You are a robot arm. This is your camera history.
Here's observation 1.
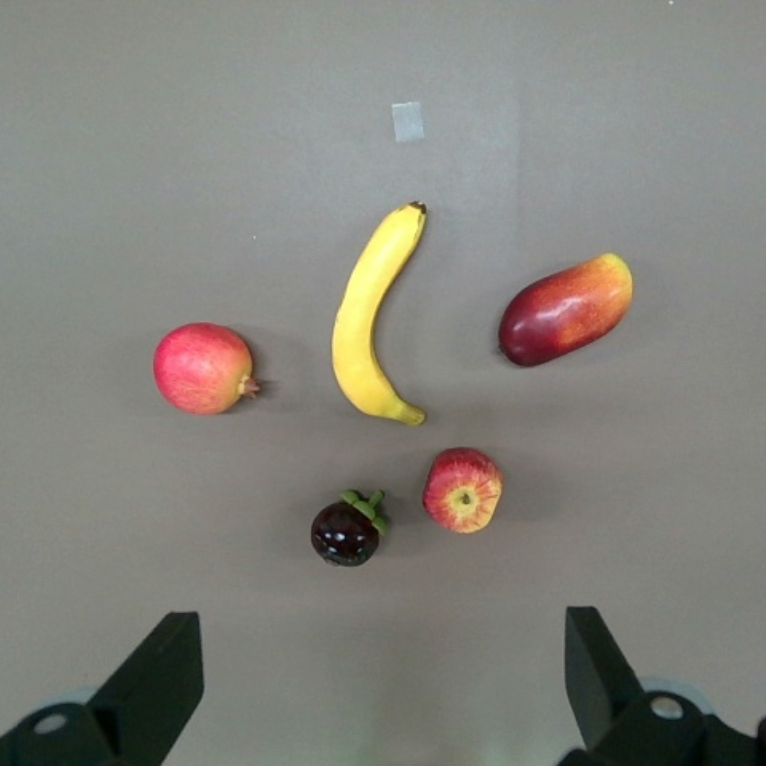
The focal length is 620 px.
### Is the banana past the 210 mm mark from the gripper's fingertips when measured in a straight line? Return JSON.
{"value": true}

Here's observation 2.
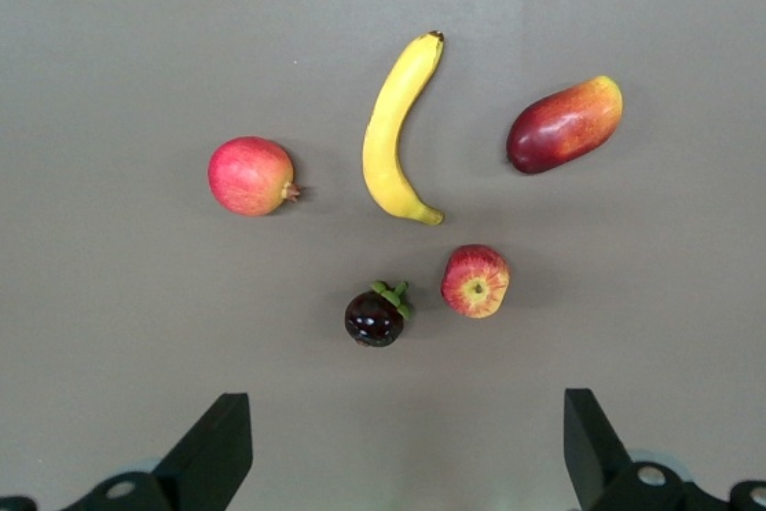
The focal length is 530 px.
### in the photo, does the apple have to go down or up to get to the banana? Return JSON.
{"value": "up"}

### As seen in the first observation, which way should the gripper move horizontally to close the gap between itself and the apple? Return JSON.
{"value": "right"}

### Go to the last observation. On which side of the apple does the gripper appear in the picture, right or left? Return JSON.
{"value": "left"}

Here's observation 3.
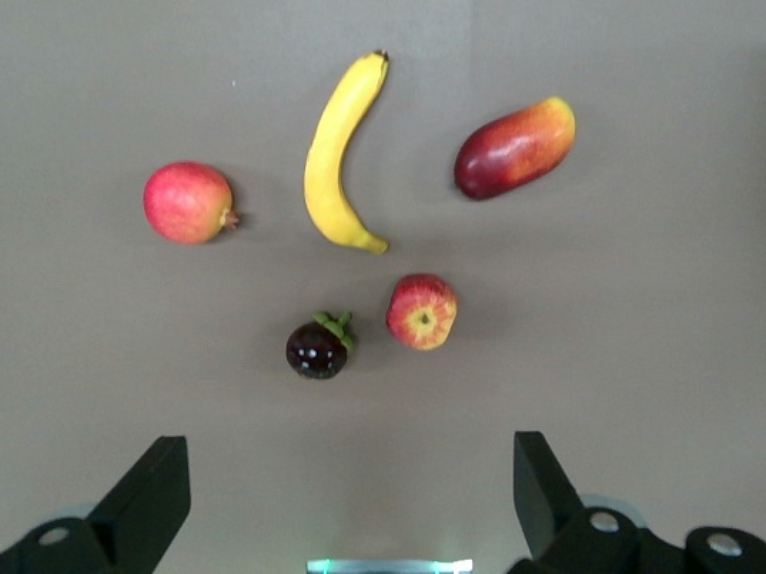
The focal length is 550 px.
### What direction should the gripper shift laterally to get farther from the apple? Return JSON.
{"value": "left"}

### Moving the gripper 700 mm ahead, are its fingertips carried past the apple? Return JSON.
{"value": true}

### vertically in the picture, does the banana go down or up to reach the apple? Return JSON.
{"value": "down"}

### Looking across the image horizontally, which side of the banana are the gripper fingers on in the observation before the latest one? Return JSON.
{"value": "right"}

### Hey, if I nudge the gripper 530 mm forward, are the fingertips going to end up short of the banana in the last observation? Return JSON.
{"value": false}

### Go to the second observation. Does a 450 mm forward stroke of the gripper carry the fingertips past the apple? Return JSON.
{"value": true}

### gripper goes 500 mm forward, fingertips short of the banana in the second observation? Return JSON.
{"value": false}

